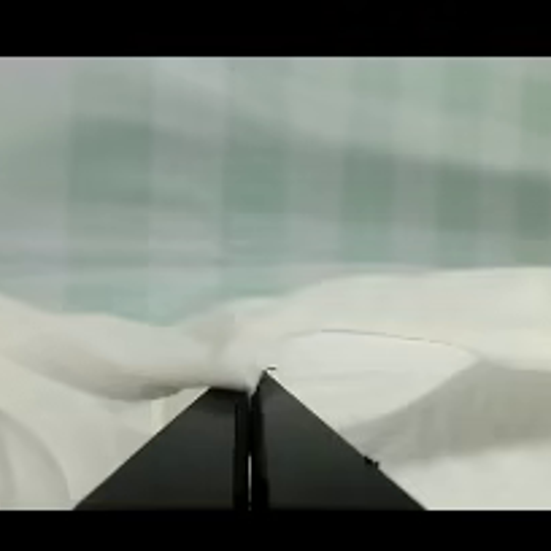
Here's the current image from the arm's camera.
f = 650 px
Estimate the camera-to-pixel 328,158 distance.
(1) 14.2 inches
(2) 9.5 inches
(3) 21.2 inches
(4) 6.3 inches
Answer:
(1) 14.2 inches
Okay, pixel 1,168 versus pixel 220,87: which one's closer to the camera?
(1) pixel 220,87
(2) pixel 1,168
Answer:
(2) pixel 1,168
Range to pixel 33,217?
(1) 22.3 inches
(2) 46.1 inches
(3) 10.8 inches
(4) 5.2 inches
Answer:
(3) 10.8 inches
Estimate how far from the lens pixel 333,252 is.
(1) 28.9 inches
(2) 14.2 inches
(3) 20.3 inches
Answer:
(2) 14.2 inches
